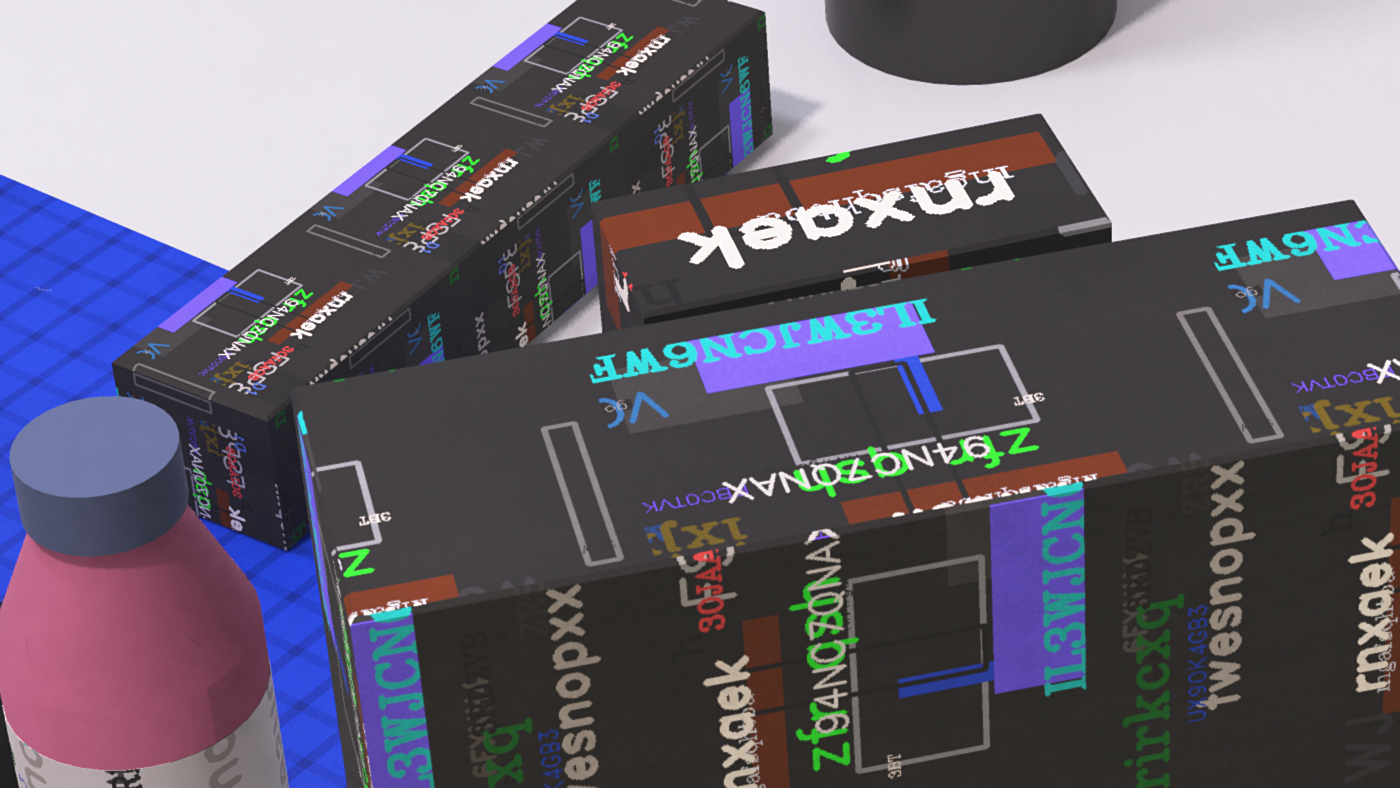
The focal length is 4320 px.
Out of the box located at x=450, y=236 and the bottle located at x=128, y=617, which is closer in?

The bottle

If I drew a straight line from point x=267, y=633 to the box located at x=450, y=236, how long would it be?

4.3 inches

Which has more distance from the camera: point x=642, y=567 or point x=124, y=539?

Point x=124, y=539

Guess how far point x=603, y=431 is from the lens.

24.4 inches

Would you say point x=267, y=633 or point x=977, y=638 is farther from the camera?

Point x=267, y=633

